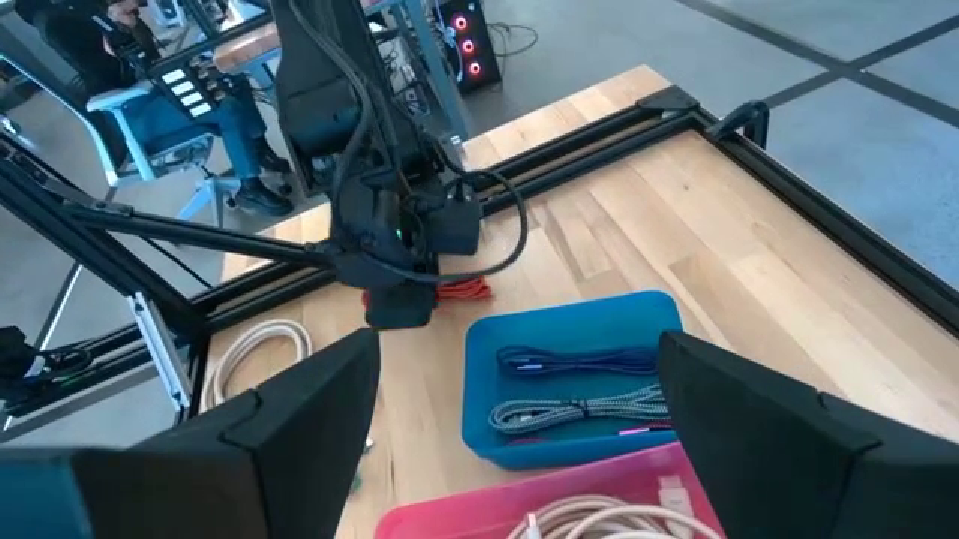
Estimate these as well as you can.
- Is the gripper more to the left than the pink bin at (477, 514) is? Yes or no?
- no
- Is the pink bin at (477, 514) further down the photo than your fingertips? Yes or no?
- Yes.
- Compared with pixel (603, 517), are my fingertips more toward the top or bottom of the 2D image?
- The fingertips are closer to the top edge than pixel (603, 517).
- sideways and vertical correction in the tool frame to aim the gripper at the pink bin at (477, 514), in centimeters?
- Go 1 cm left and 25 cm down.
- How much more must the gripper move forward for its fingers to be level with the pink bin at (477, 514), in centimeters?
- 18 cm from the fingertips.
